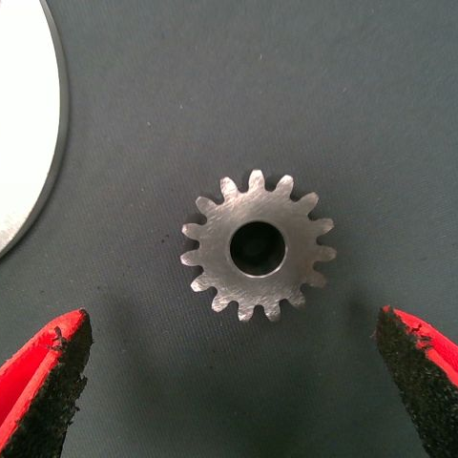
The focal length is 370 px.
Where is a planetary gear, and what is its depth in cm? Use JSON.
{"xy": [258, 253], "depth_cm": 12.4}
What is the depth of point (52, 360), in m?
0.07
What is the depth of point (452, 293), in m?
0.13
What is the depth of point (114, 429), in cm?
13.8
